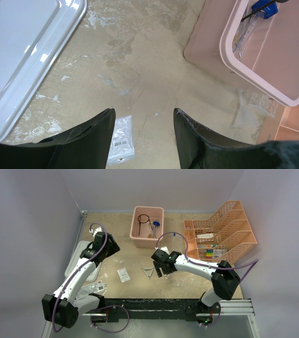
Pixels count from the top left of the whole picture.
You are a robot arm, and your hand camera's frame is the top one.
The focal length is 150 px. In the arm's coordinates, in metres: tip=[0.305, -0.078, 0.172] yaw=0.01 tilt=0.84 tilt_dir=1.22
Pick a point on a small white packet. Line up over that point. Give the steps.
Small white packet: pixel (121, 142)
Going straight down, the gripper lands at: (117, 93)
Offset right in the image ≈ 0.009 m
Offset up in the image ≈ -0.100 m
Image right, in the arm's axes = (cos(yaw), sin(yaw)) = (cos(0.01), sin(0.01)) = (1.000, 0.010)
Image up, in the arm's axes = (-sin(yaw), cos(yaw)) = (-0.010, 1.000)
Move = offset right * image right + offset up * image up = 0.009 * (1.000, 0.010) + (-0.100) * (-0.010, 1.000) = (0.010, -0.100) m
Goal = tip + move = (0.305, -0.078) + (0.010, -0.100) = (0.315, -0.178) m
Distance to move = sqrt(0.010^2 + (-0.100)^2) = 0.100 m
Lined up before the move (within 0.02 m)? 0.100 >= 0.02, so no
